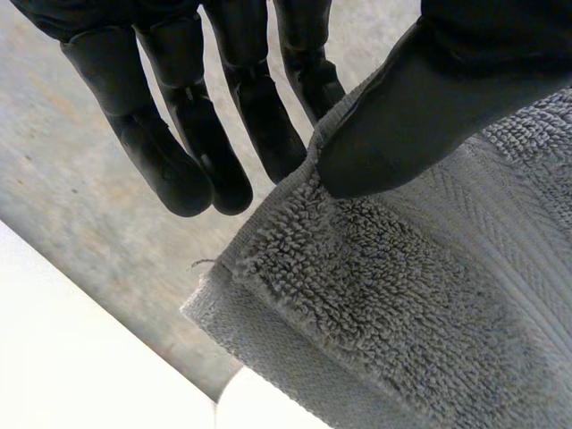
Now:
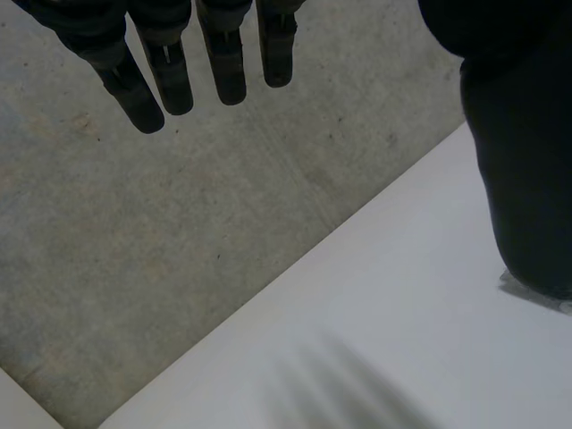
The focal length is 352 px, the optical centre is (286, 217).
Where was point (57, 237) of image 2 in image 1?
[170, 238]
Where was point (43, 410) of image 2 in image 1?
[182, 377]
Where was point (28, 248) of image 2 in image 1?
[150, 251]
